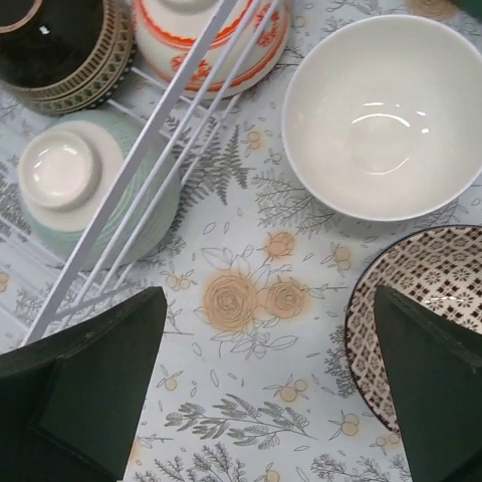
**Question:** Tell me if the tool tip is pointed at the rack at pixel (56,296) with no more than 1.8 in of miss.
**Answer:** Nope.

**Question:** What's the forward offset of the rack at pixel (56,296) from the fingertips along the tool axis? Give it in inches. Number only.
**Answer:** 0.8

